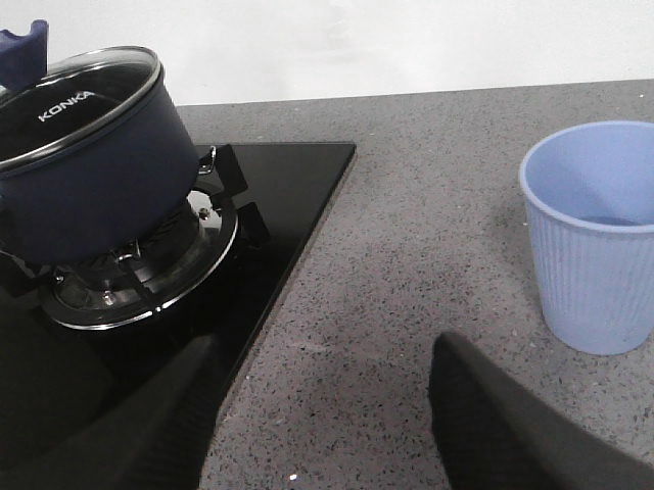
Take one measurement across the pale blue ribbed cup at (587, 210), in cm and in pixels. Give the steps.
Real span ≈ 12.2 cm
Endpoints: (587, 124), (587, 351)
Span in the image = 351 − 124 = 227 px
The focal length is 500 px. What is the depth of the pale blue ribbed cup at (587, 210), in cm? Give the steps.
Depth = focal length × real span / span in the image = 500 × 12.2 / 227 = 26.9 cm
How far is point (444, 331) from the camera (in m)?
0.31
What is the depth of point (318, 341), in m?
0.33
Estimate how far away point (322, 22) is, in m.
0.53
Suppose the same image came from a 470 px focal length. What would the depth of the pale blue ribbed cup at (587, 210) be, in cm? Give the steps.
Depth = focal length × real span / span in the image = 470 × 12.2 / 227 = 25.3 cm
